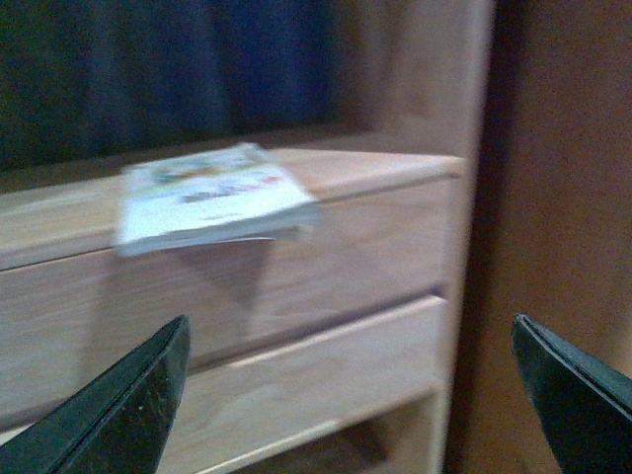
The camera sees pixel x=114, y=254 at a depth of 0.317 meters.
Relative to the camera, pixel x=405, y=247 is deeper than pixel x=531, y=395 by 0.338 meters.
Looking through the camera, pixel x=141, y=202 is about 0.349 meters away.
Seen from the camera, pixel x=115, y=275 lies at a depth of 0.325 meters.
Measured in 3D, the distance from pixel x=405, y=247 to pixel x=114, y=254 is 0.284 meters.
The distance between the lens and pixel x=65, y=309 is 0.323 meters.
The distance between the lens and pixel x=167, y=432 is 0.088 meters.
